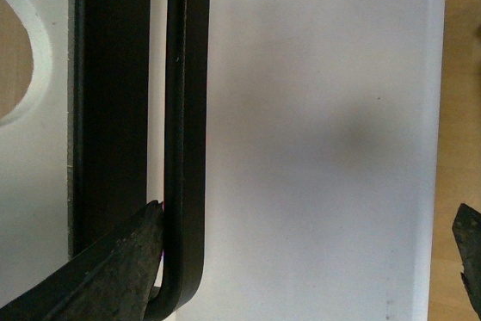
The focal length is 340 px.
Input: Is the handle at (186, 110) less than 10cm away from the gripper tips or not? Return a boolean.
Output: true
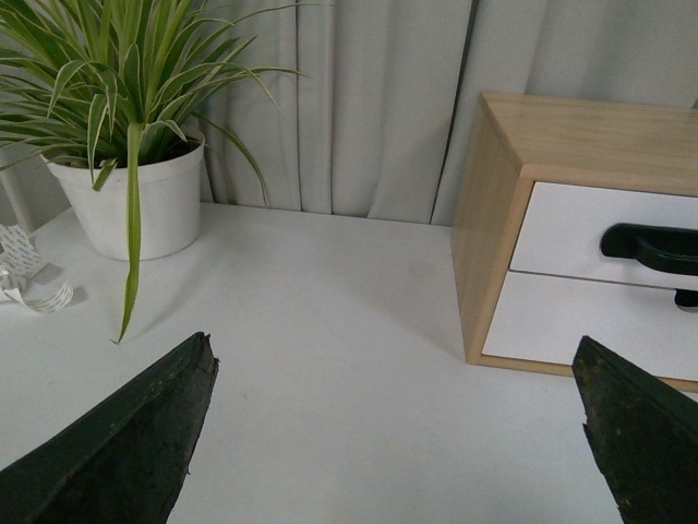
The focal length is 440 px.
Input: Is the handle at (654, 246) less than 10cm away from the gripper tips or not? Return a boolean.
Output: false
